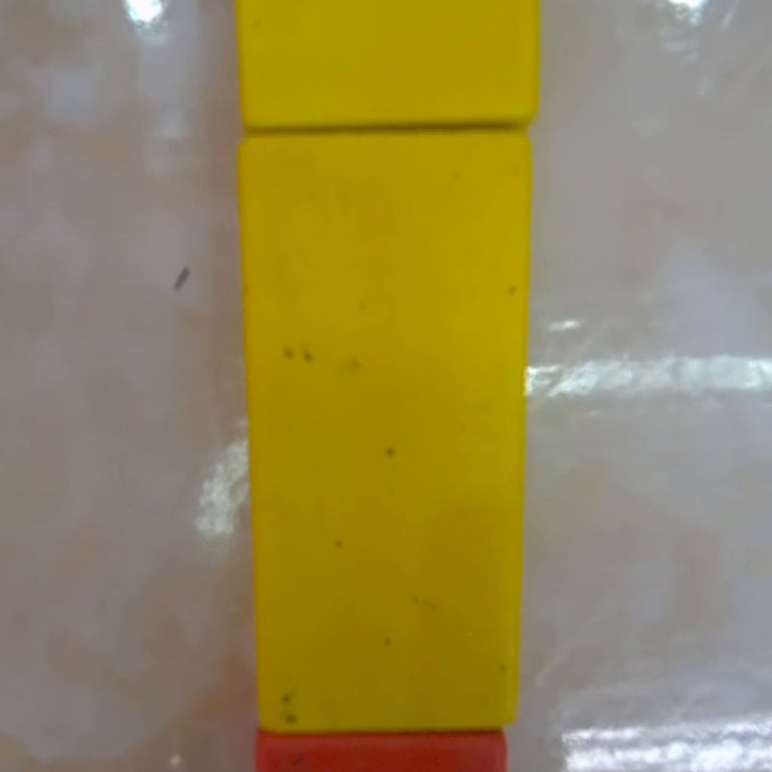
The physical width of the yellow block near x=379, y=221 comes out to 2.9 cm.
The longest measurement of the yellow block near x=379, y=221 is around 5.9 cm.
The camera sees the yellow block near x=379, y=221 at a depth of 6.9 cm.
